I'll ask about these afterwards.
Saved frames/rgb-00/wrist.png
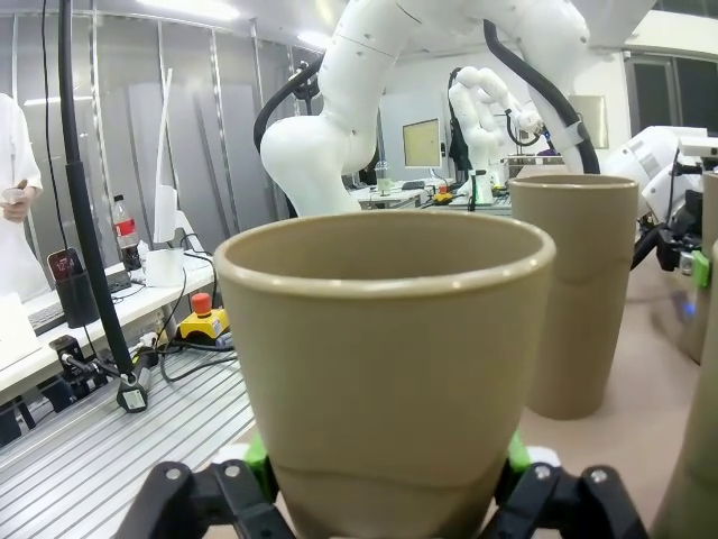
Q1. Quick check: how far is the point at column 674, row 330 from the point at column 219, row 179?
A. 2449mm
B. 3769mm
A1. B.

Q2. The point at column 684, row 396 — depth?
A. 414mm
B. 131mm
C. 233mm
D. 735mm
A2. C.

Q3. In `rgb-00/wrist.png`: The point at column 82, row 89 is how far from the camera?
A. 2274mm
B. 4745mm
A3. A.

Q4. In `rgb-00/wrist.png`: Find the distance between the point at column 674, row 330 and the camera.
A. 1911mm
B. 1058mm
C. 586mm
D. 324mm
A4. D.

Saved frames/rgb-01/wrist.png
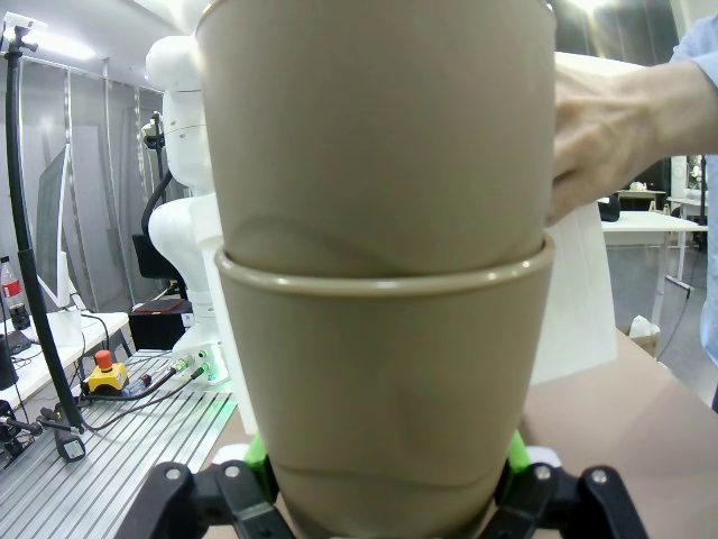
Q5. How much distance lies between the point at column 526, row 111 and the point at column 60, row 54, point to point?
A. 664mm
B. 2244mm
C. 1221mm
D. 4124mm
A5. D.

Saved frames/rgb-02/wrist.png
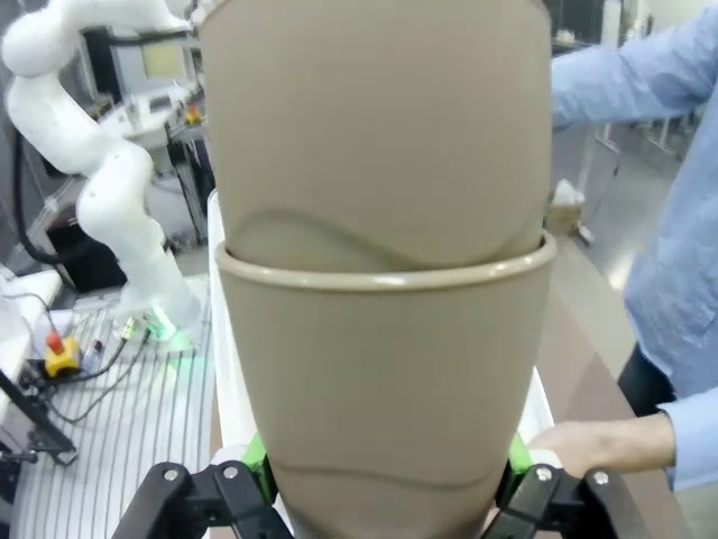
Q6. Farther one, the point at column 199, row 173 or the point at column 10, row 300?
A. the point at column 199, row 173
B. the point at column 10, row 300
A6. A.

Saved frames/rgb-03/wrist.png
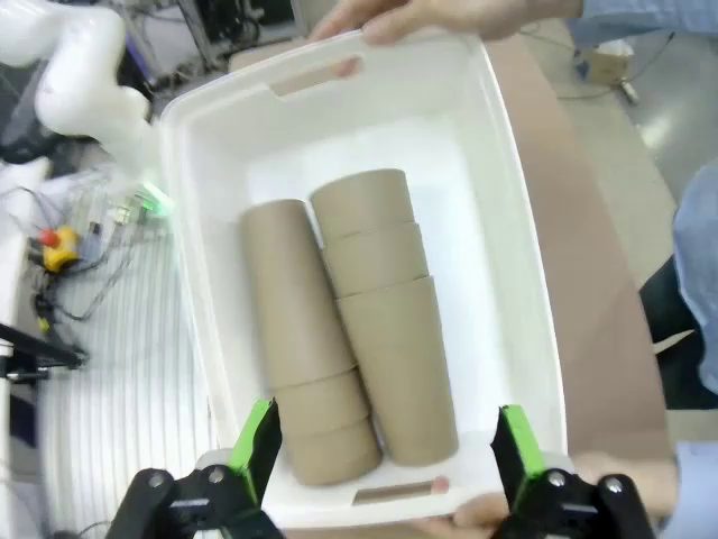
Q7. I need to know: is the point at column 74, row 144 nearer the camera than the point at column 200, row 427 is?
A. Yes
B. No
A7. B.

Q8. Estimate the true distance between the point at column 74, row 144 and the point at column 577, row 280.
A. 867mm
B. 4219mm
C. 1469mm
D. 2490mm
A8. D.

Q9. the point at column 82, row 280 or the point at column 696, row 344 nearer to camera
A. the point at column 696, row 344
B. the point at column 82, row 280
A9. A.

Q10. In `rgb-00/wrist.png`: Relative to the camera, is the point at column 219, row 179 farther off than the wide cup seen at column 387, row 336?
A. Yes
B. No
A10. A.

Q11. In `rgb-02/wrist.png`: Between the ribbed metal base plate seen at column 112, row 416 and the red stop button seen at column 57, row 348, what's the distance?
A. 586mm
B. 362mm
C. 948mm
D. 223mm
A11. D.

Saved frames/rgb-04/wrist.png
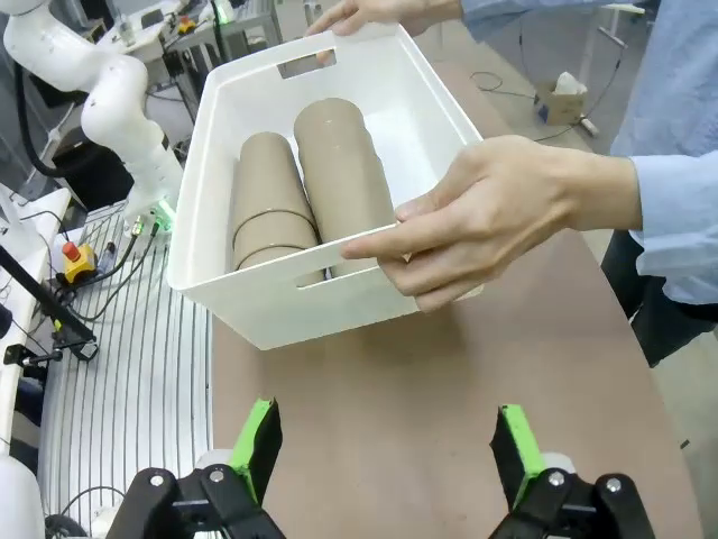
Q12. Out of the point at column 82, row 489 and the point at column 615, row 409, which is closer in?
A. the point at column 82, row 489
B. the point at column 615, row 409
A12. B.

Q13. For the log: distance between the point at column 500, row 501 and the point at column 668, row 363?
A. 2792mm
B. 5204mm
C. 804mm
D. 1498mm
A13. D.

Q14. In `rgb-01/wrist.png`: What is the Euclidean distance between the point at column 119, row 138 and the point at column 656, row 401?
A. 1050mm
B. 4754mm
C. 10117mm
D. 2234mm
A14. B.

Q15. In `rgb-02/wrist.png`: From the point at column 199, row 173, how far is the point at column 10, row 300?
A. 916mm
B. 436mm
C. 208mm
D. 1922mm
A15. D.

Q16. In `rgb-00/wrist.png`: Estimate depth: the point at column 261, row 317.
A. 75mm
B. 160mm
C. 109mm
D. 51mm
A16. A.

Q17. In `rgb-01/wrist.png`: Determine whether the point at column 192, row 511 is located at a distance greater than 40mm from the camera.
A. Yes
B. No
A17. A.

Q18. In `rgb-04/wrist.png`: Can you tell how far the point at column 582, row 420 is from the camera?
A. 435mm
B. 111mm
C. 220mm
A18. A.

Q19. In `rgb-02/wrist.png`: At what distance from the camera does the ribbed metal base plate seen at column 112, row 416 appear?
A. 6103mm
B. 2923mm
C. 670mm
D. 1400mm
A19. C.

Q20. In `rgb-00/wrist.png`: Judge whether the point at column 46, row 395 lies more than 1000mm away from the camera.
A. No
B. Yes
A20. A.

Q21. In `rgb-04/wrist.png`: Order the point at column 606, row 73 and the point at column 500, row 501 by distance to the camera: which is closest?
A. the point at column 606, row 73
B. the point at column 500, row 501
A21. B.

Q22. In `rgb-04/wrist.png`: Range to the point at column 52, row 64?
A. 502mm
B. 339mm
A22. A.

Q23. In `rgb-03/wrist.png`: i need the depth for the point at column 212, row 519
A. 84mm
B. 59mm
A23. A.

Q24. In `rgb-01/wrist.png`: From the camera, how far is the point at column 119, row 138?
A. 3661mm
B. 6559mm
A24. A.

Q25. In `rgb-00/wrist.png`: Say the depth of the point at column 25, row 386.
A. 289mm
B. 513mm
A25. B.

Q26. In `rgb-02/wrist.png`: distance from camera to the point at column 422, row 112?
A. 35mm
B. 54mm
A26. B.

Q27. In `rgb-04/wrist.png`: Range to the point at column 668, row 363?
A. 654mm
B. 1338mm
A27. B.

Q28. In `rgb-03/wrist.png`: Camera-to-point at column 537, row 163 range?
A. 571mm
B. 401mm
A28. A.

